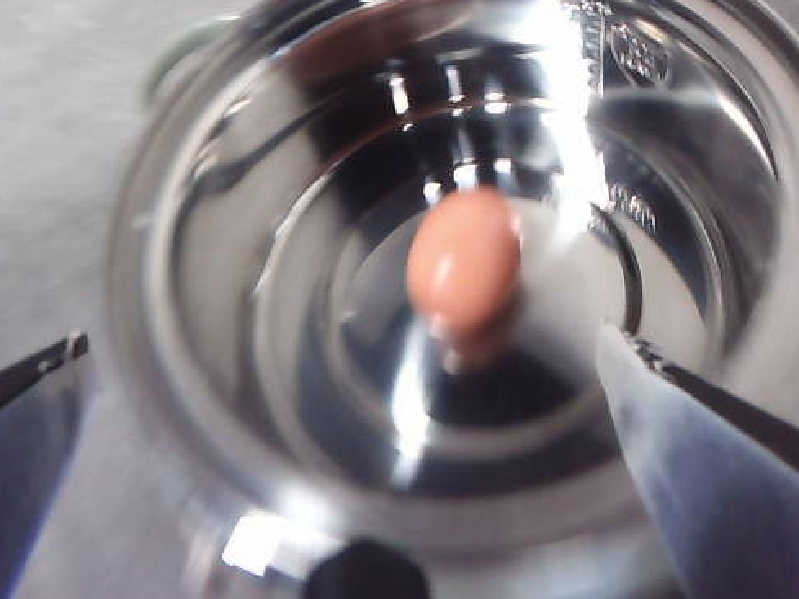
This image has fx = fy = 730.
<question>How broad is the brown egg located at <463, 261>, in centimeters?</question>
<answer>4.2cm, roughly.</answer>
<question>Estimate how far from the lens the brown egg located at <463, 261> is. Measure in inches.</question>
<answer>Approximately 10.8in.</answer>
